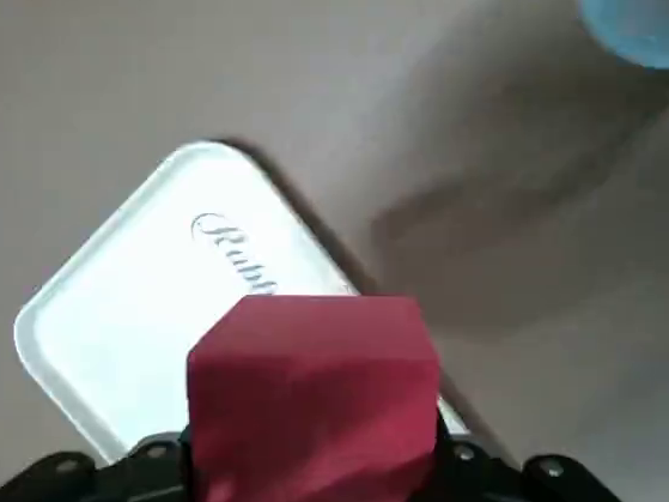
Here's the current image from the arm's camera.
Question: distance from the squared block at (x=312, y=415) to the spot at (x=231, y=125)?
Answer: A straight line from the squared block at (x=312, y=415) to the spot at (x=231, y=125) would be 16.6 cm long.

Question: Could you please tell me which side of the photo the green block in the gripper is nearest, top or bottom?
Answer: The block is red, and it's nearest the bottom.

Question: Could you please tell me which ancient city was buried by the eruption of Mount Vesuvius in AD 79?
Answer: Pompeii was buried by that eruption, along with nearby towns such as Herculaneum.

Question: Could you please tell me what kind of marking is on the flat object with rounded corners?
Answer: Grey cursive-style lettering

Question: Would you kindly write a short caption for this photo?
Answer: A gripper holds a red block above a white, round-cornered object on a plain surface.

Question: What distance separates the spot at (x=263, y=65) from the spot at (x=280, y=488)?
Answer: The distance separating the spot at (x=263, y=65) and the spot at (x=280, y=488) is roughly 18.0 cm.

